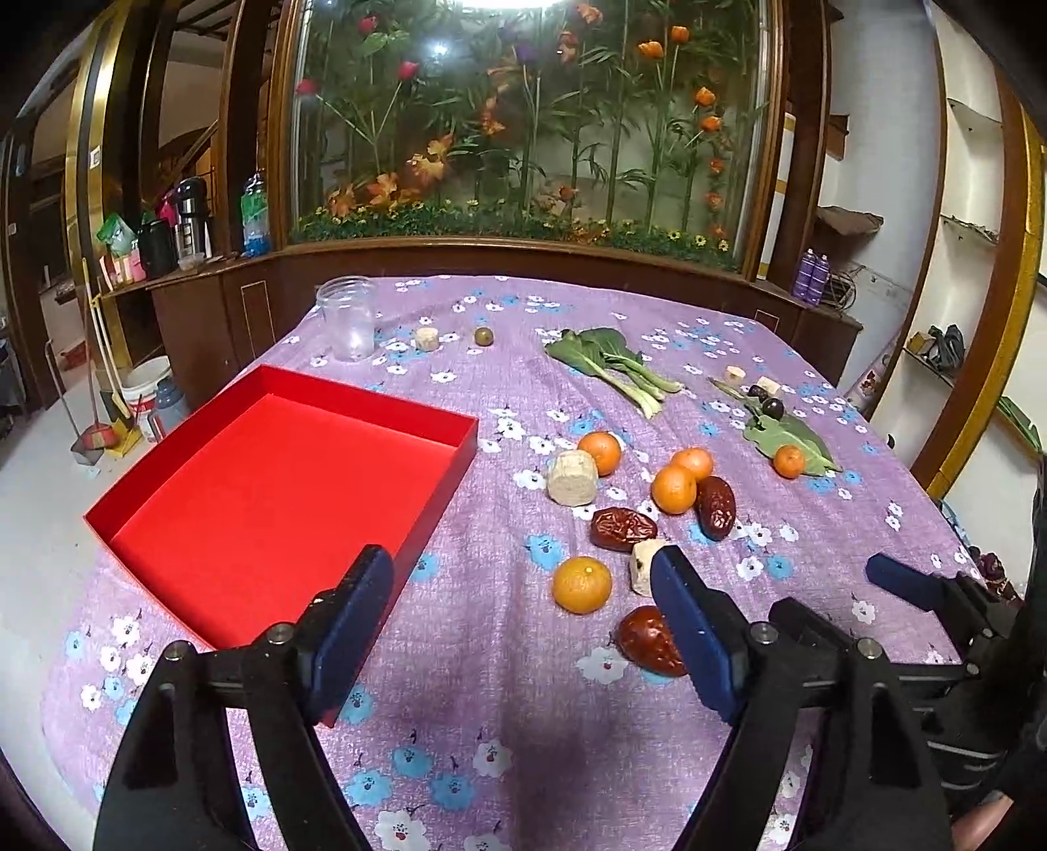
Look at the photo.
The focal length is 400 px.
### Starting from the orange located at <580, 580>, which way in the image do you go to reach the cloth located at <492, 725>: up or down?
down

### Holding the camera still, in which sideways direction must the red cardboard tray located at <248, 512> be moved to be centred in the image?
right

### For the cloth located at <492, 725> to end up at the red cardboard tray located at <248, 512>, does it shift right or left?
left

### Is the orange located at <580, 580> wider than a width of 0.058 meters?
no

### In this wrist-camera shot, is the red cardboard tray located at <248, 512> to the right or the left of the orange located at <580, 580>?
left

